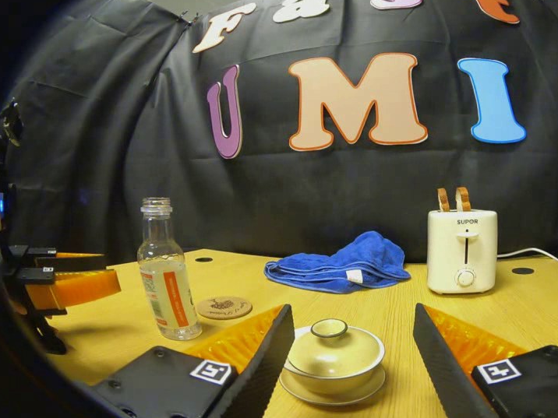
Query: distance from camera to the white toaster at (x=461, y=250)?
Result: About 34.5 centimetres
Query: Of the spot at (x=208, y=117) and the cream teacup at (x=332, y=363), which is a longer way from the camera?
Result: The spot at (x=208, y=117)
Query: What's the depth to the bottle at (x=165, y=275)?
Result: About 27.3 centimetres
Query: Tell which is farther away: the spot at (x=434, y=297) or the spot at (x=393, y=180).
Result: The spot at (x=393, y=180)
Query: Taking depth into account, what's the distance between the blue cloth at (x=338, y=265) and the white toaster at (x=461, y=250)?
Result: About 28.7 centimetres
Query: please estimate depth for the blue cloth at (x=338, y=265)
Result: About 56.1 centimetres
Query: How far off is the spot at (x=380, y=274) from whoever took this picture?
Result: About 50.9 centimetres
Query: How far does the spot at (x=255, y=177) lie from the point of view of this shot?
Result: About 79.1 centimetres
